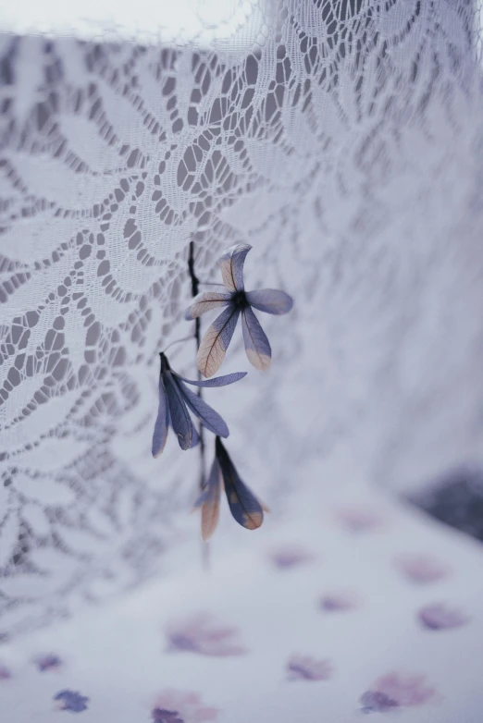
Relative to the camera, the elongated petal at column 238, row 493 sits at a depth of 0.30 meters.
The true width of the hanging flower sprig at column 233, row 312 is 0.04 meters.
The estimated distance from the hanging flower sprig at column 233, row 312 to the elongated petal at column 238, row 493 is 0.06 meters.
